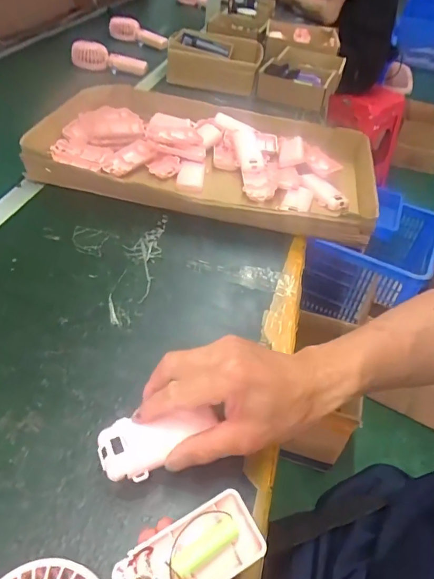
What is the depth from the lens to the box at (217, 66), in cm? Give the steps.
Edge pixels: (167, 50), (260, 65)
Actual size across the line of sight ≈ 22.2 cm
Size in the image = √((260 − 167)² + (65 − 50)²) = 94 px
Focal length ≈ 420 px
Depth = focal length × actual size ÷ size in the image = 420 × 22.2 ÷ 94 = 99.2 cm
